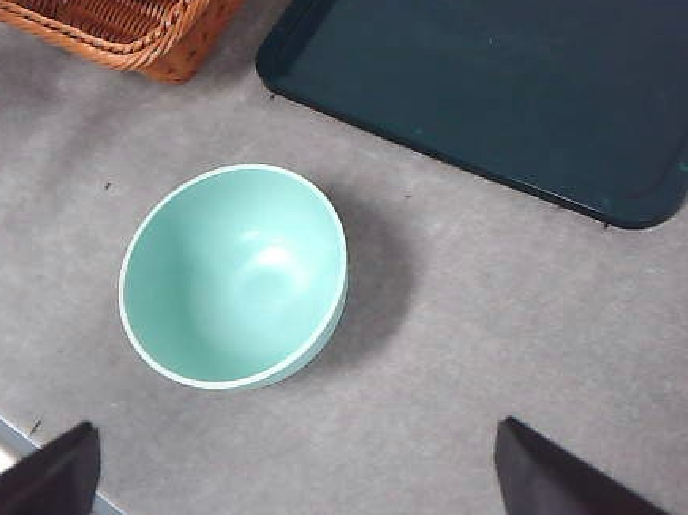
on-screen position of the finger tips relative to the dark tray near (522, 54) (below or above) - Below
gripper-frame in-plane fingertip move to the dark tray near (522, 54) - Right: 12.9 centimeters, up: 4.1 centimeters
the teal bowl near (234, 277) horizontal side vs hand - Left
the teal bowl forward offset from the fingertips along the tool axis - 26.2 centimeters
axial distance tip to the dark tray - 32.3 centimeters
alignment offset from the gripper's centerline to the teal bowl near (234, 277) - Left: 3.5 centimeters, down: 7.3 centimeters
